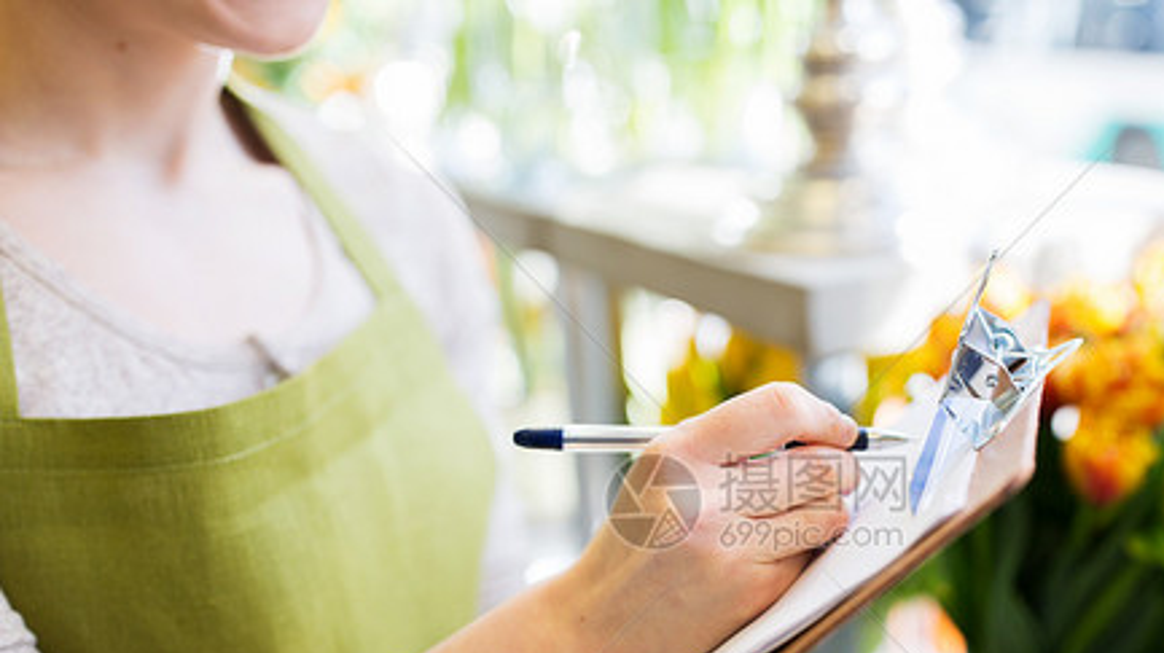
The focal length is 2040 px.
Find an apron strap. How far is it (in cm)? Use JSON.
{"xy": [318, 192], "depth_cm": 92.7}
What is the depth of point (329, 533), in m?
0.842
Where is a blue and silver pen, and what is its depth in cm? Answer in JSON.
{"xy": [646, 433], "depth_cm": 67.5}
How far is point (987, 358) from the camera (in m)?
0.651
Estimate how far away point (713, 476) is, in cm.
66.8
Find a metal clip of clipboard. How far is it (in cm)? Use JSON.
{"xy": [985, 385], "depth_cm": 65.1}
